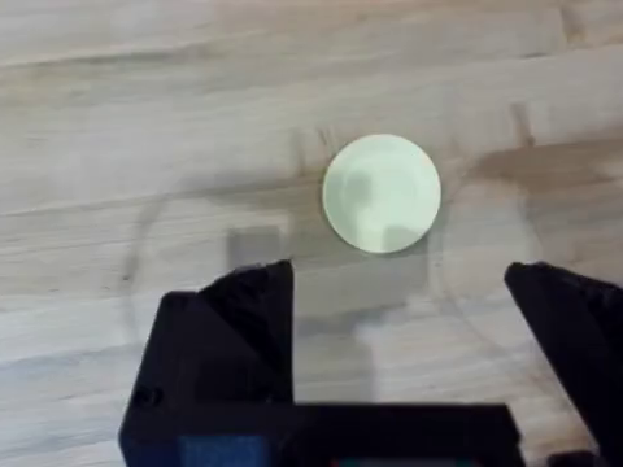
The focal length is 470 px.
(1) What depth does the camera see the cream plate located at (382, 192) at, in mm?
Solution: 467 mm, roughly.
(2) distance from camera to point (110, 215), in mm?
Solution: Somewhere near 445 mm.
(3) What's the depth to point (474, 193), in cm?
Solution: I'd estimate 47.9 cm.
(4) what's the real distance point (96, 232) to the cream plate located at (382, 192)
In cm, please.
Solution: Looks like 27.8 cm.
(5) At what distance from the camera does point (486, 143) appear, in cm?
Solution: 47.9 cm from the camera.
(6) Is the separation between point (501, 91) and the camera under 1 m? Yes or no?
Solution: Yes
